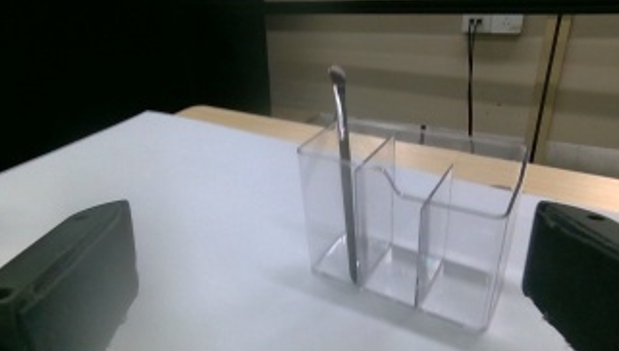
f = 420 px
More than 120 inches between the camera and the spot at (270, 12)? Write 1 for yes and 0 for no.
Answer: 0
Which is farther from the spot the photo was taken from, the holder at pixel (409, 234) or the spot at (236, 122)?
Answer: The spot at (236, 122) is further.
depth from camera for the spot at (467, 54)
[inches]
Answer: Maybe 54.8 inches.
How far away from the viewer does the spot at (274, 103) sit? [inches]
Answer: Around 76.1 inches.
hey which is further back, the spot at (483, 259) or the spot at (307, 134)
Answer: The spot at (307, 134) is the farther one.
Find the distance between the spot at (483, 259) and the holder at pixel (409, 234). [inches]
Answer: Around 1.7 inches.
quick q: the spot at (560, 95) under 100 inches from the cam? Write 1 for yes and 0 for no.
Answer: 1
